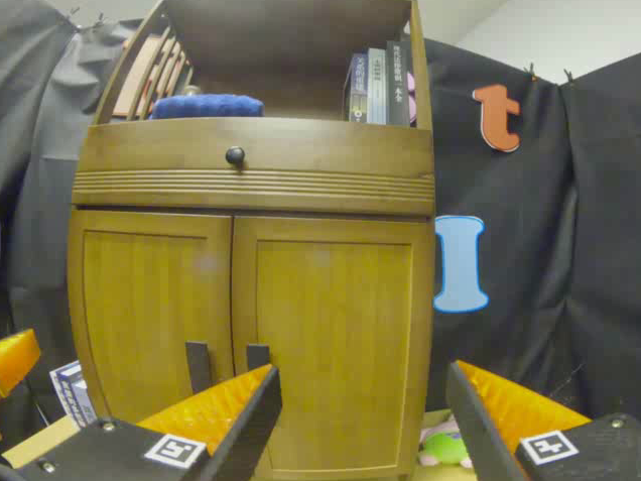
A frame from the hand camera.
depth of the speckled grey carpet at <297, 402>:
can't see any speckled grey carpet
point <612, 379> observed depth:
61.7 cm
line length point <217, 428> to point <270, 307>:
32.9 cm
farther object (the dark handles at <258, 355> | point <496, 119>):
point <496, 119>
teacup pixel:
not in view
direct distance point <637, 298>–the brown wooden double-door shoe cabinet at <251, 268>:
104.5 cm
